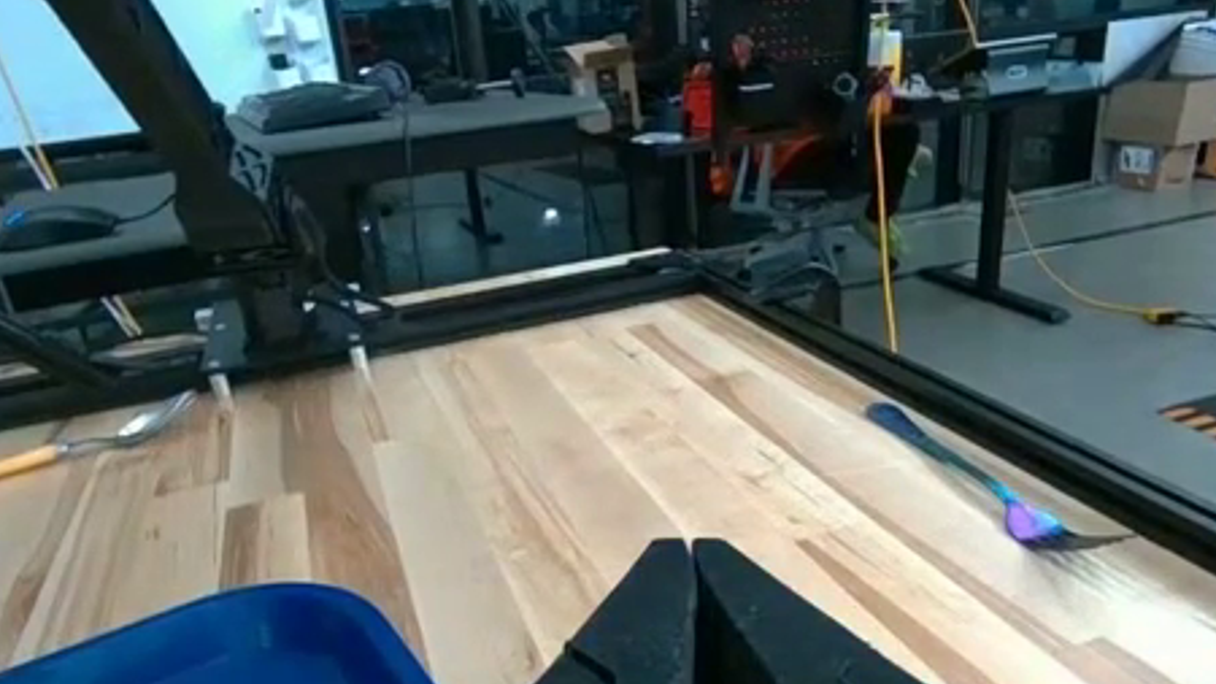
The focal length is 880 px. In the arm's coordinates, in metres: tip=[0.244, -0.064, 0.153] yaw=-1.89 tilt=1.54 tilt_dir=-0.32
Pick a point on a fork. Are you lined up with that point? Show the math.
Fork: at (1039, 531)
Spot straight below the gripper: below the picture
Offset right in the picture ≈ 0.176 m
Offset up in the picture ≈ 0.263 m
Picture right, in the arm's axes = (cos(yaw), sin(yaw)) = (cos(-1.89), sin(-1.89)) = (-0.314, -0.949)
Picture up, in the arm's axes = (-sin(yaw), cos(yaw)) = (0.949, -0.314)
Move = offset right × picture right + offset up × picture up = 0.176 × (-0.314, -0.949) + 0.263 × (0.949, -0.314) = (0.194, -0.250) m
Goal = tip + move = (0.244, -0.064) + (0.194, -0.250) = (0.438, -0.314) m
Length of the move = √(0.194² + (-0.250)²) = 0.316 m
Lined up (within 0.02 m)? 0.316 ≥ 0.02, so no
